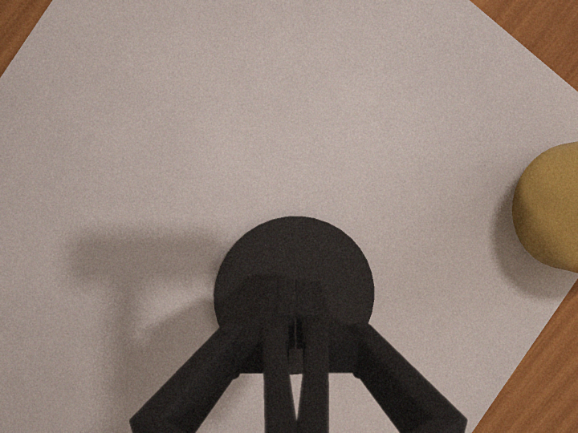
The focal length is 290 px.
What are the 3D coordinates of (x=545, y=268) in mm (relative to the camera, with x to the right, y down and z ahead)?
(173, 35, 194)

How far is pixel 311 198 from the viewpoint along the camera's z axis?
177mm

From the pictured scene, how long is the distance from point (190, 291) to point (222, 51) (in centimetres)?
14.3

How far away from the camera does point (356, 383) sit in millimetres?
187

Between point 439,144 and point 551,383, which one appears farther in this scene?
point 551,383

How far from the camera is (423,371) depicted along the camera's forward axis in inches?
7.52

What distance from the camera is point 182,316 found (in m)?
0.175

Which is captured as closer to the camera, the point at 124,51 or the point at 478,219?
the point at 124,51

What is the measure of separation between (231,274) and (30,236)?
116mm

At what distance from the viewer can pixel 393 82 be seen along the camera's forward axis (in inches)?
6.97

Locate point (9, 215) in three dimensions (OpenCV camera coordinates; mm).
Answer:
(-158, -1, 163)

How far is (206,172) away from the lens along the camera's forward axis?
171mm

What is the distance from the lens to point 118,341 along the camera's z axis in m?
0.173

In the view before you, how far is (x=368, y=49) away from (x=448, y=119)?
6.6 cm

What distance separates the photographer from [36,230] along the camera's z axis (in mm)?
165

